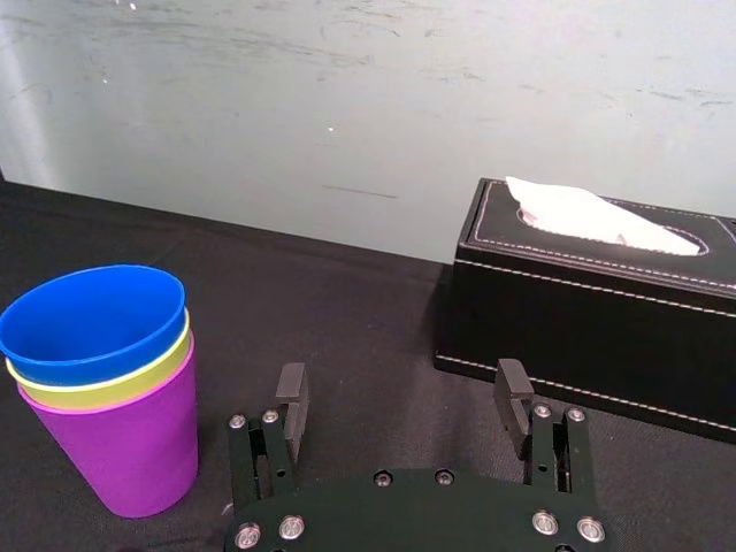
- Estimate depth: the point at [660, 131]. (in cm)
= 54.2
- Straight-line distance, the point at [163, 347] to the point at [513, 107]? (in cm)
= 54.6
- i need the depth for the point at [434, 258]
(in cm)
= 72.3
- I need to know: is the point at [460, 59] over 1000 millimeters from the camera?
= No.
